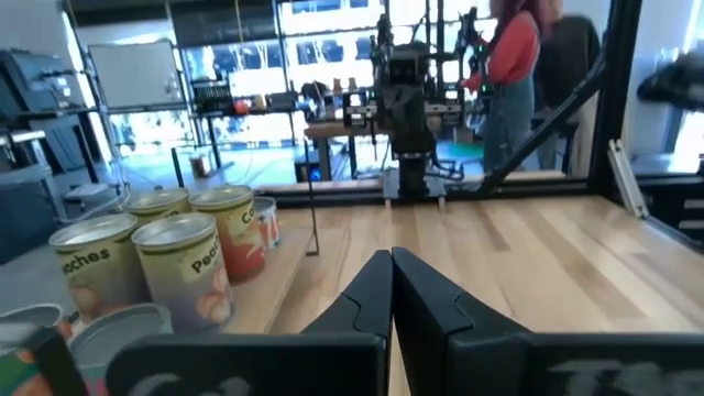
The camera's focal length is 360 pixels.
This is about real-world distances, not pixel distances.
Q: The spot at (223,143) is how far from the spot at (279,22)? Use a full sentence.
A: The spot at (279,22) and the spot at (223,143) are 1.37 m apart.
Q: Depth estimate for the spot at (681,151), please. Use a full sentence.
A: Looking through the camera, the spot at (681,151) is about 3.40 m away.
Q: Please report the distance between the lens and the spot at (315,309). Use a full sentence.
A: Along the camera's viewing axis, the spot at (315,309) is 0.41 m out.
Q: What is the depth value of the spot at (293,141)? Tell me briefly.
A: The spot at (293,141) is at a depth of 3.50 m.
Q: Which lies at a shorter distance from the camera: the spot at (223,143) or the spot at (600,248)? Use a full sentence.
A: Of the spot at (223,143) and the spot at (600,248), the shallower in depth is the spot at (600,248).
